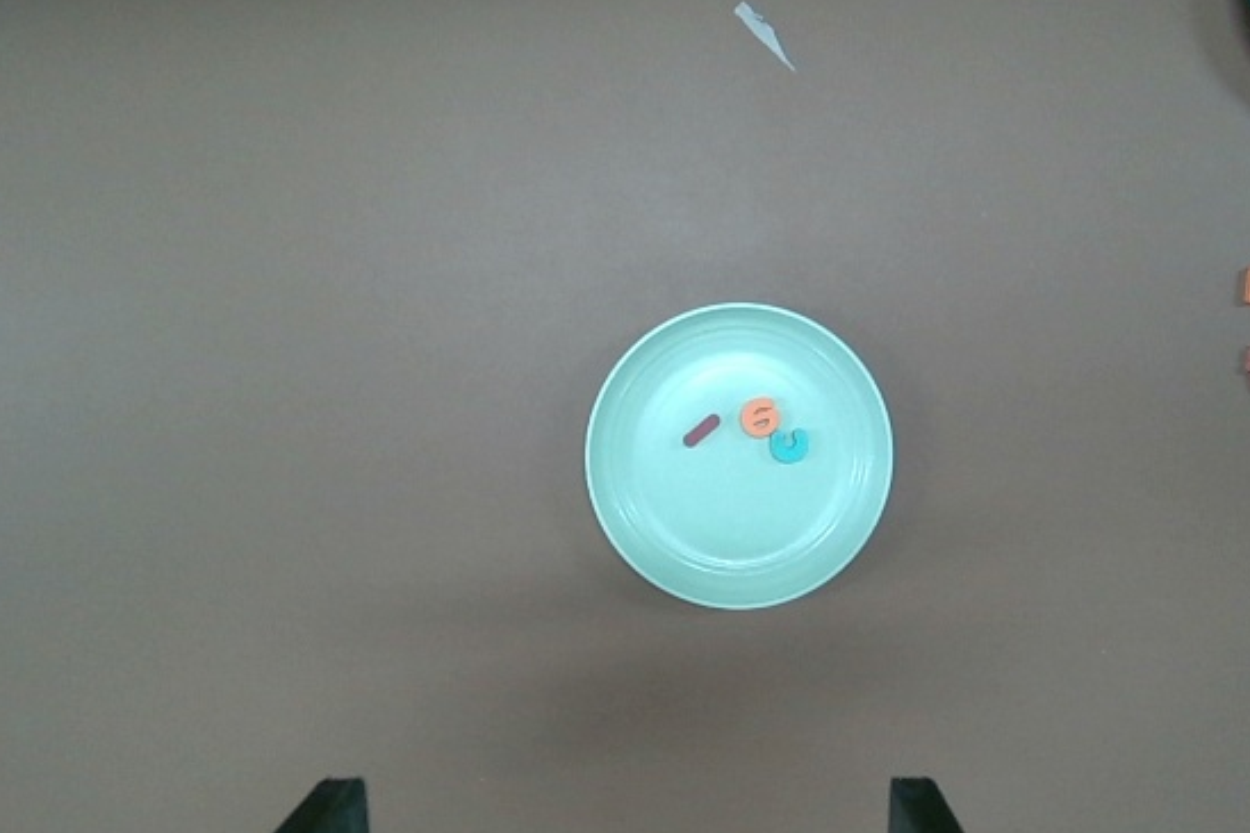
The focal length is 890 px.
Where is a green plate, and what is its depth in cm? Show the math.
Position in the image: (734, 522)
Edges: (631, 565), (846, 349)
Apparent size = √((846 - 631)² + (565 - 349)²) = 305 px
Real size ≈ 19.7 cm
Depth = focal length × real size / apparent size = 890 × 19.7 / 305 = 57.5 cm
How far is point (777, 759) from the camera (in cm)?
61.3
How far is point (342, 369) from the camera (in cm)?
58.1
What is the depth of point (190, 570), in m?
0.593
